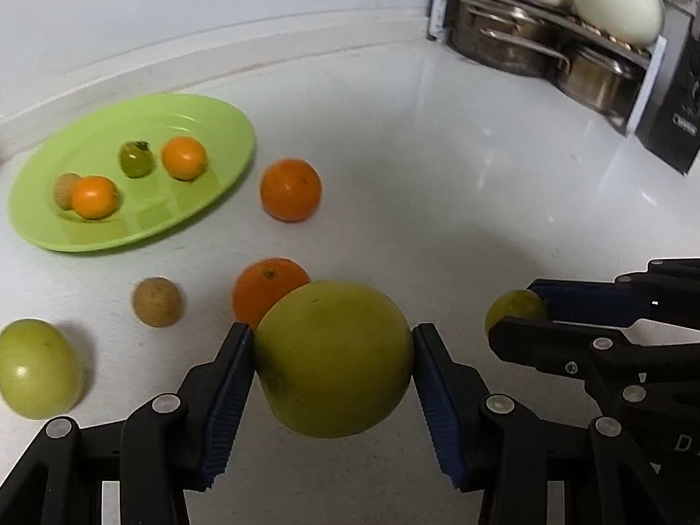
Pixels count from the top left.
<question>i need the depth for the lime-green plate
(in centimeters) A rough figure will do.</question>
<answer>It's about 25 cm away.</answer>
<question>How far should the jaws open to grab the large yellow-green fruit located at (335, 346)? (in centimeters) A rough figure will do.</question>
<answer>About 5 cm across.</answer>
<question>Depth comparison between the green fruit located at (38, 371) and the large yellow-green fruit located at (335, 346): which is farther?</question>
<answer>The green fruit is the farther one.</answer>
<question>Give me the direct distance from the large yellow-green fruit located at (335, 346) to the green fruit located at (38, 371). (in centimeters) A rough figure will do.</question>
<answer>Estimated: 14 cm.</answer>
